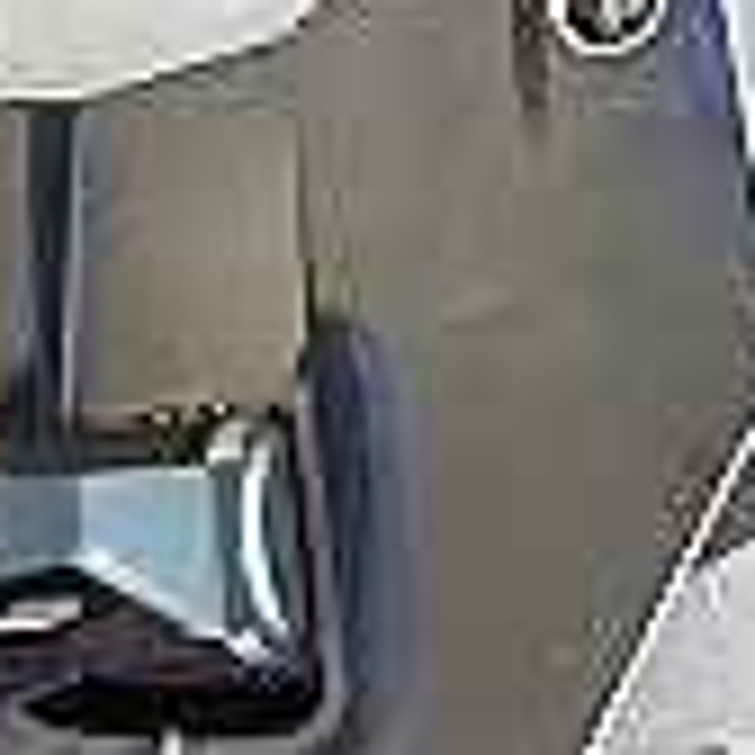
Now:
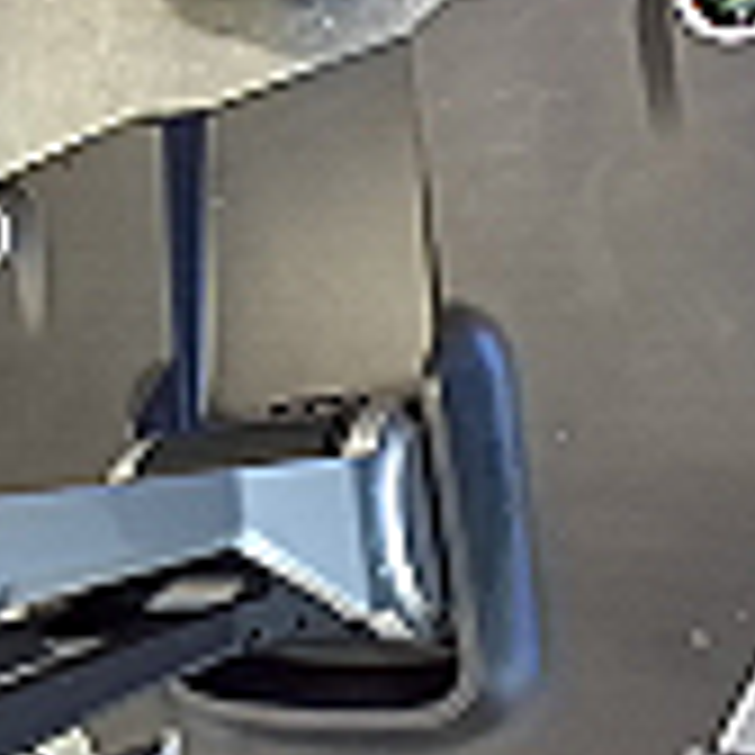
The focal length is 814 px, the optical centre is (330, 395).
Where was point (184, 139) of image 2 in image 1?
[54, 127]
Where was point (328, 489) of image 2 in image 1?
[182, 500]
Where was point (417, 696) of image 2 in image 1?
[283, 721]
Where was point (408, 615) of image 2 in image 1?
[269, 634]
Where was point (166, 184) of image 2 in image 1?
[29, 175]
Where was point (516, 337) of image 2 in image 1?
[390, 346]
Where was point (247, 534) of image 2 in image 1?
[86, 549]
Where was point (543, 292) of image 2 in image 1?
[416, 300]
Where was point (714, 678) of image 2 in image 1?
[579, 691]
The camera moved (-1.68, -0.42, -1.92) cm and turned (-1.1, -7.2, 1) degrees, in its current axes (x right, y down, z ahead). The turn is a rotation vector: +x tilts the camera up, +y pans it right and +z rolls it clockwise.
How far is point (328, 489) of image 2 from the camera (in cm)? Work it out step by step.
Same point in image 1: (182, 500)
Lens distortion: small
Corrected for the turn = (182, 500) rotated by (1.1, 7.2, -1) degrees = (288, 484)
Disparity in x = 288 - 328 = -40 px
Pixels from centre = 288 - 330 = -42 px
Depth = (focal length × move right - pixels from centre × move ahead) / disparity = (814 × (-1.68) - (-42) × (-1.92)) / (-40) = (-1367.52 - 80.64) / (-40) = -1448.16 / (-40) = 36.2 cm
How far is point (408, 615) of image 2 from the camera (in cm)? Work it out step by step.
Same point in image 1: (269, 634)
Lens distortion: small
Corrected for the turn = (269, 634) rotated by (1.1, 7.2, -1) degrees = (376, 617)
Disparity in x = 376 - 408 = -32 px
Pixels from centre = 376 - 330 = 46 px
Depth = (focal length × move right - pixels from centre × move ahead) / disparity = (814 × (-1.68) - 46 × (-1.92)) / (-32) = (-1367.52 - (-88.32)) / (-32) = -1279.2 / (-32) = 40.0 cm
